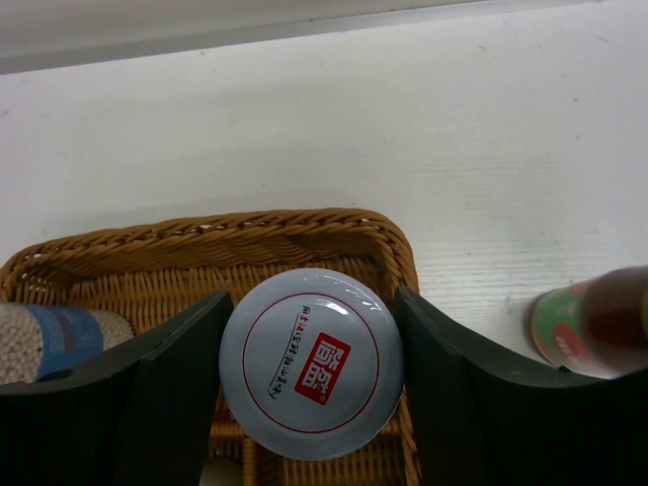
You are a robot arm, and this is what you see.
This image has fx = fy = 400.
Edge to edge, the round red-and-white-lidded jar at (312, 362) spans 2.3 inches.
